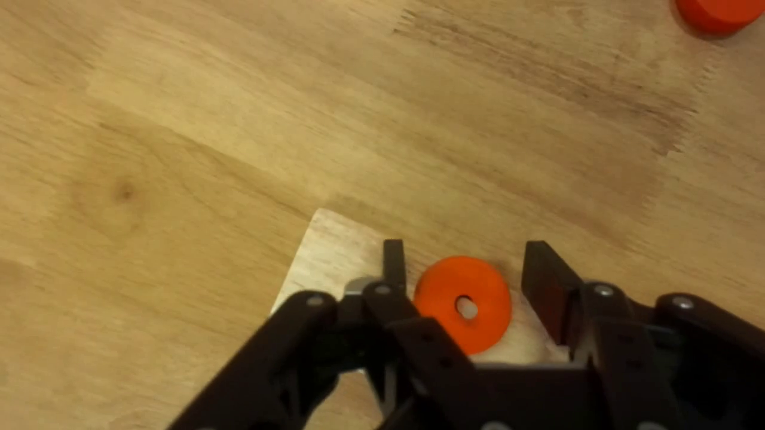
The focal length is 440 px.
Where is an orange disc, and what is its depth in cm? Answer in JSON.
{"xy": [461, 276], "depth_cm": 16.5}
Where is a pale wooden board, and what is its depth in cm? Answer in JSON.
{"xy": [338, 257], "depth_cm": 17.5}
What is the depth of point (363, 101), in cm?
18.9
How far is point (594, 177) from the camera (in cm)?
19.1
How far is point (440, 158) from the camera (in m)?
0.189
